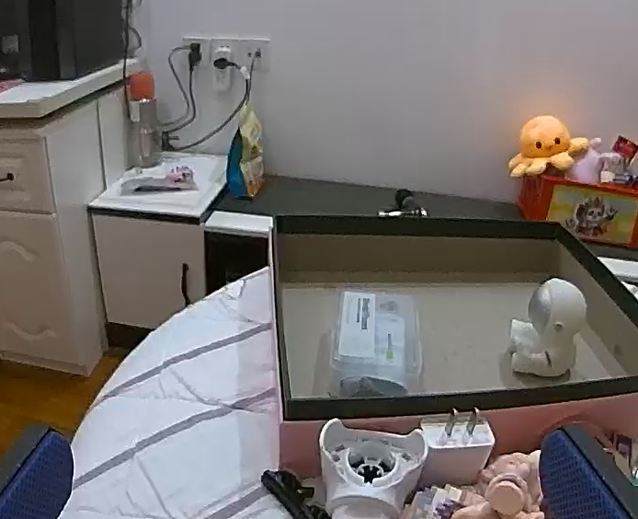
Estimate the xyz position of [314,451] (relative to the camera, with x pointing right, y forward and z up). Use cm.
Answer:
(-0.2, 30.0, -10.5)

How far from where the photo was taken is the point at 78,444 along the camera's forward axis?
314mm

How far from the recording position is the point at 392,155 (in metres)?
1.54

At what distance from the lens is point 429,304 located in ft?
1.55

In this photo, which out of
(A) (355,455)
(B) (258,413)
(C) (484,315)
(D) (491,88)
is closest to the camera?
(A) (355,455)

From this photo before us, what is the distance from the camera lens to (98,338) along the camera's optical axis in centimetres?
143.2

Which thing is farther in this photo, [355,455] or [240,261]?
[240,261]

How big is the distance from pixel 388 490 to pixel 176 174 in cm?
126.0

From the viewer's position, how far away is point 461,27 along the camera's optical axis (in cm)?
136.1

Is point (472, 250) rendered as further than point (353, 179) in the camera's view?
No

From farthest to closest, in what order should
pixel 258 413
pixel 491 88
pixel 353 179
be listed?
pixel 353 179
pixel 491 88
pixel 258 413

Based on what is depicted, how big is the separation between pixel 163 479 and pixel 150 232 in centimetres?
107.6

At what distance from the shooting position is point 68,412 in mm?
1260

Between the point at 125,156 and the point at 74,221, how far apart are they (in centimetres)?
28.8

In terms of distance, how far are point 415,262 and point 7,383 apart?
4.114 feet

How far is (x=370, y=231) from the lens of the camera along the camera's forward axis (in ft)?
1.64

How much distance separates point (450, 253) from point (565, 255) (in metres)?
0.11

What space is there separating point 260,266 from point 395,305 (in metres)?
0.95

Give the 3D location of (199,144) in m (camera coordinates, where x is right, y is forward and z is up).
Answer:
(-0.338, 1.572, 0.330)

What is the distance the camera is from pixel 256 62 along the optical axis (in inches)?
57.79

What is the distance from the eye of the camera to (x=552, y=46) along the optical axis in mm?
1346

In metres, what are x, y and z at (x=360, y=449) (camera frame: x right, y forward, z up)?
(0.022, 0.278, -0.097)

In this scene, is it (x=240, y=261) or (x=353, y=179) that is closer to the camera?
(x=240, y=261)
